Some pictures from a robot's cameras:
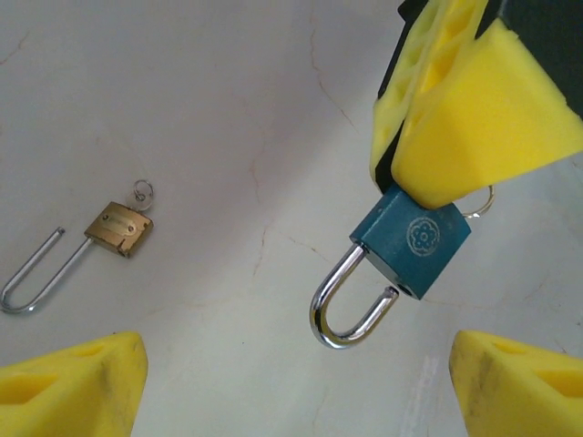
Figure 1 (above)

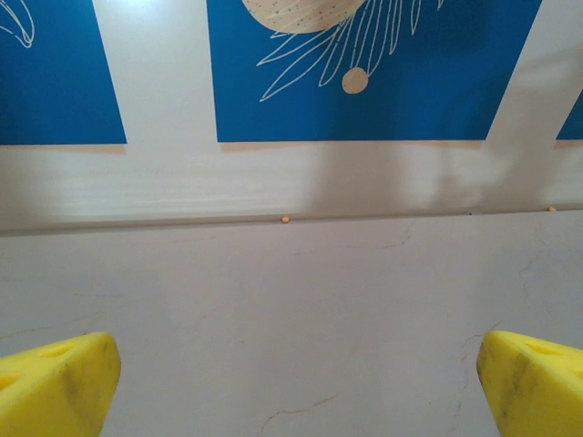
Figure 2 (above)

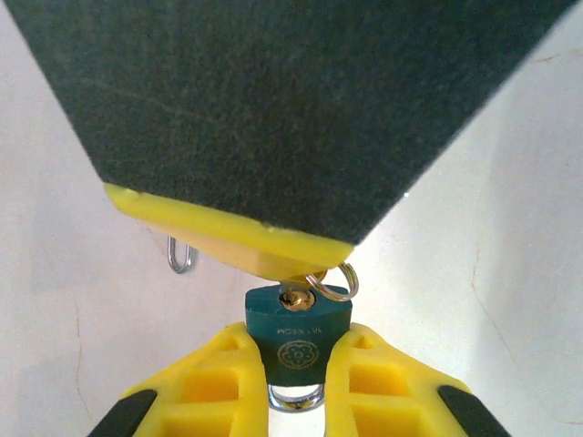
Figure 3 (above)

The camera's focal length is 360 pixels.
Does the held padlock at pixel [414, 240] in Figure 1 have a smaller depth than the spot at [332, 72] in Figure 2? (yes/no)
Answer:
yes
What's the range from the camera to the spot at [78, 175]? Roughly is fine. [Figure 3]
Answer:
approx. 0.29 m
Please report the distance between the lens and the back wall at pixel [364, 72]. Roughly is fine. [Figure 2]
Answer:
approx. 0.47 m
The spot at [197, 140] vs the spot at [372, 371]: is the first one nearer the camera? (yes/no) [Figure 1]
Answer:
no
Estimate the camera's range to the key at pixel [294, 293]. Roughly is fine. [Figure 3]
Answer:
approx. 0.08 m
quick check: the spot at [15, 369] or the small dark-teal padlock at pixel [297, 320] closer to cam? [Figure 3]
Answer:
the small dark-teal padlock at pixel [297, 320]
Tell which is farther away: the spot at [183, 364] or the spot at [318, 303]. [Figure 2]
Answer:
the spot at [318, 303]
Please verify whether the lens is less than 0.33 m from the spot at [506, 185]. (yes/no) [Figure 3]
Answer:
yes
